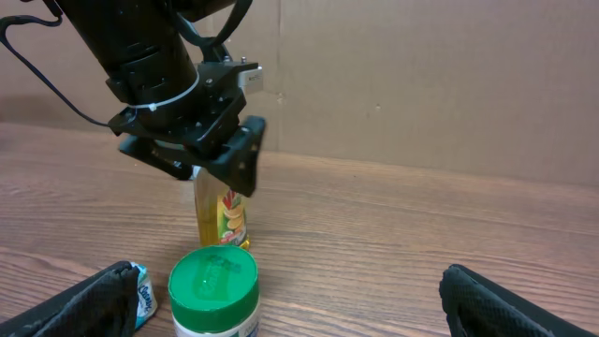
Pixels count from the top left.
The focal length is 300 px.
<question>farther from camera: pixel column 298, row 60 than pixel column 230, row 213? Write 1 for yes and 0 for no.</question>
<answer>1</answer>
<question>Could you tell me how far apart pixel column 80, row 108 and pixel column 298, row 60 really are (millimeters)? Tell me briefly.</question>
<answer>Just about 557 millimetres.</answer>
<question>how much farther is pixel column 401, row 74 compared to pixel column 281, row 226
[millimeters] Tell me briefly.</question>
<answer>Just about 126 millimetres.</answer>
